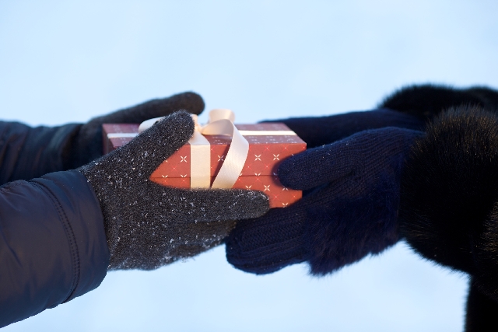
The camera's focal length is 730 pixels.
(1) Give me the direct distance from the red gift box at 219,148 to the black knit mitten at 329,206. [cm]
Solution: The real-world distance between the red gift box at 219,148 and the black knit mitten at 329,206 is approximately 12.4 cm.
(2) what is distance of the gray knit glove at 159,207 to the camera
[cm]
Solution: From the lens, the gray knit glove at 159,207 is about 67.8 cm away.
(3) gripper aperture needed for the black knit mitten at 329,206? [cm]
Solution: Measured across, the black knit mitten at 329,206 comes to 12.0 cm.
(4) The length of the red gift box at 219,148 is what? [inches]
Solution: Measured end to end, the red gift box at 219,148 is approximately 7.8 in.
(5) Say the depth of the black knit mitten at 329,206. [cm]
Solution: The black knit mitten at 329,206 appears at a camera distance of 71.9 cm.
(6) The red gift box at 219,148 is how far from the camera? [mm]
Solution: From where the picture was taken, the red gift box at 219,148 is about 697 mm away.
